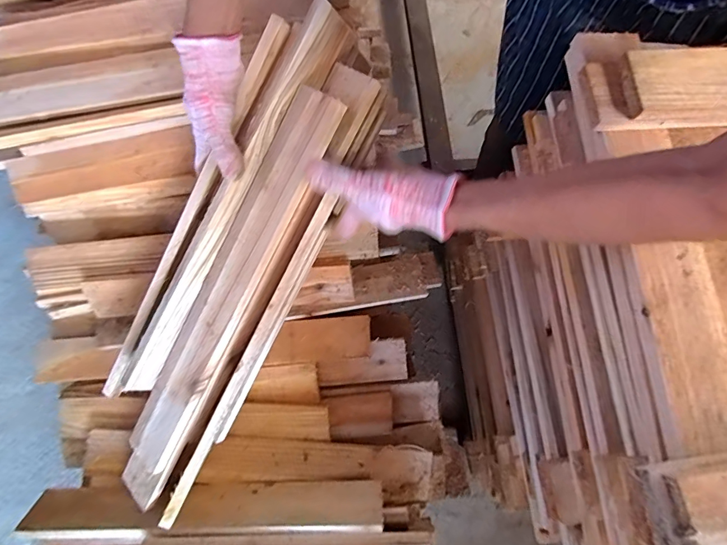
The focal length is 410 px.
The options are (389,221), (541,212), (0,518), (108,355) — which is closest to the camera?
(541,212)

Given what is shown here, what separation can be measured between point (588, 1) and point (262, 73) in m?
0.397

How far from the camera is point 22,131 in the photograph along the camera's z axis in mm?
519

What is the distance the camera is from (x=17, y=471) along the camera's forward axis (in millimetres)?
944

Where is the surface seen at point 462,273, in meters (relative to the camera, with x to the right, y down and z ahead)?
(0.192, 0.000, 0.805)

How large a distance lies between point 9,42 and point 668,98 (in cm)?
77.4

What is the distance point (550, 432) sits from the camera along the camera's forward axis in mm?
538

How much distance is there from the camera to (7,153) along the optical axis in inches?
20.63

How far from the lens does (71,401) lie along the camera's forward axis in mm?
594

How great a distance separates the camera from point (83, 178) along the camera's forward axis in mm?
547

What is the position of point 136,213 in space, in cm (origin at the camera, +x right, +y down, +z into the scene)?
(-33.2, -8.6, 59.0)

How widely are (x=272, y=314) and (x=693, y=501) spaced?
0.376m

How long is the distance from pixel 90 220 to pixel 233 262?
0.943ft

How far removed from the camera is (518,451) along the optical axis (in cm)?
64.4

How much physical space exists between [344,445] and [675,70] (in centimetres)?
57.2

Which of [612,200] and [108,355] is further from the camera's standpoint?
[108,355]

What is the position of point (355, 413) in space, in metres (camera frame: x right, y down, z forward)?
(-0.013, 0.210, 0.625)

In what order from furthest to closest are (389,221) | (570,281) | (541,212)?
(570,281)
(389,221)
(541,212)

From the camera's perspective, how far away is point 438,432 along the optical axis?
63.9 centimetres

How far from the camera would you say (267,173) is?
1.501ft

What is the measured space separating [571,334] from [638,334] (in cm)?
13.1

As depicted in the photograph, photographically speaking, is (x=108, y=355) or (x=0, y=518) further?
(x=0, y=518)

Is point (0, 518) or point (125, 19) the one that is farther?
point (0, 518)
